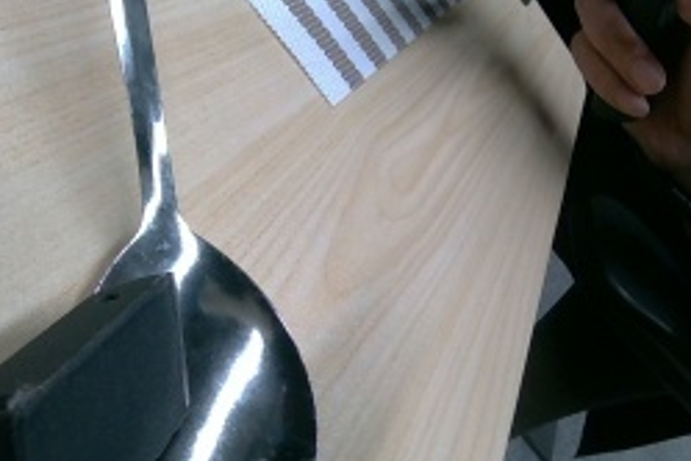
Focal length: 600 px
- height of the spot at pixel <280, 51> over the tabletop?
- Its height is 0.0cm.
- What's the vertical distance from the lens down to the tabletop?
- It's 9.3cm up.
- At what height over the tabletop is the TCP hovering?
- The drop is 3.4cm.
